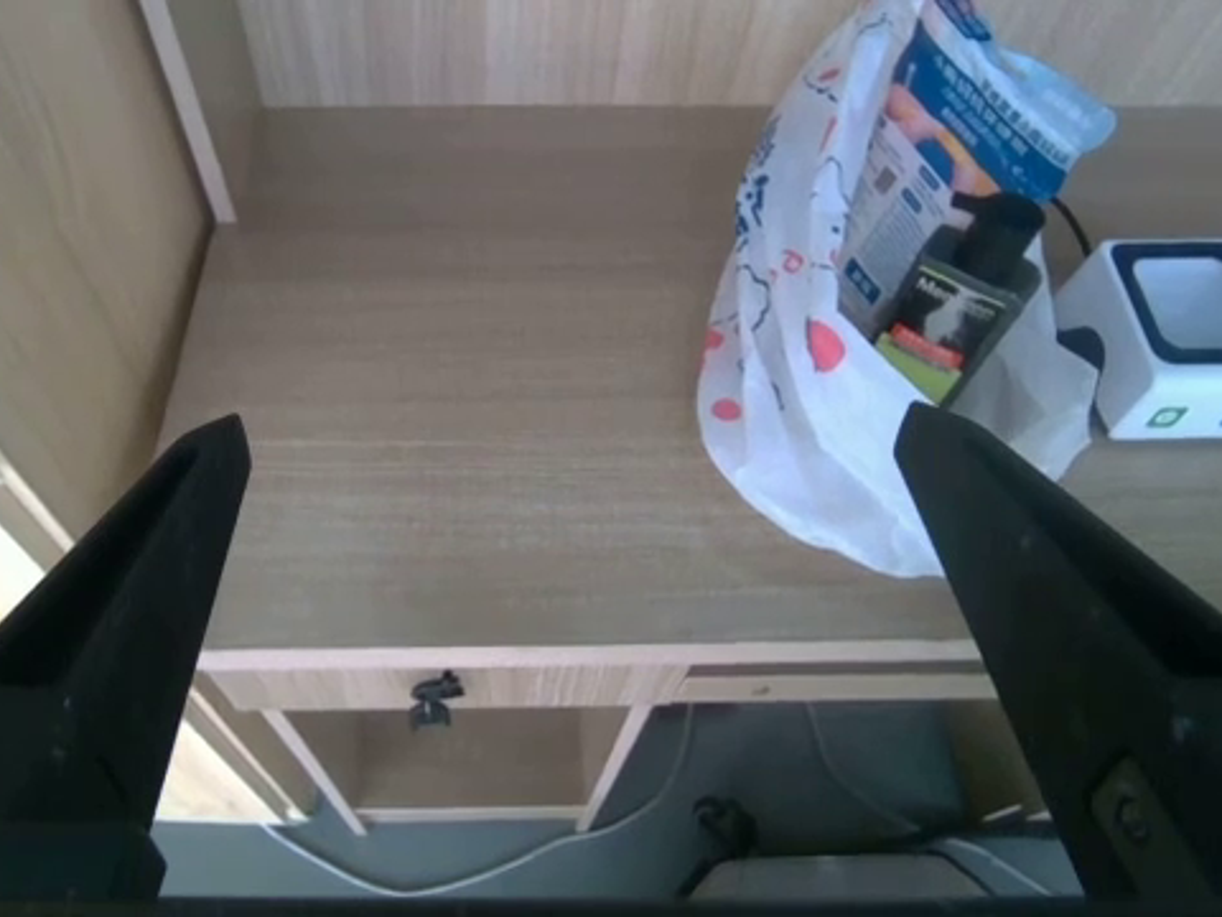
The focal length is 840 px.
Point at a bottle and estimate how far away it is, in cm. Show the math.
Pixel: (963, 294)
Edge pixels: (918, 260), (1013, 320)
Size in the image = √((1013 - 918)² + (320 - 260)²) = 112 px
Physical size ≈ 5.6 cm
Distance from the camera = focal length × physical size / size in the image = 840 × 5.6 / 112 = 42.0 cm
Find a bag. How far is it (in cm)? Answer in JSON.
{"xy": [805, 398], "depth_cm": 41.6}
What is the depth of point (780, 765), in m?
1.034
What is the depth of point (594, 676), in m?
0.488
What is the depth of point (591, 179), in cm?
61.0
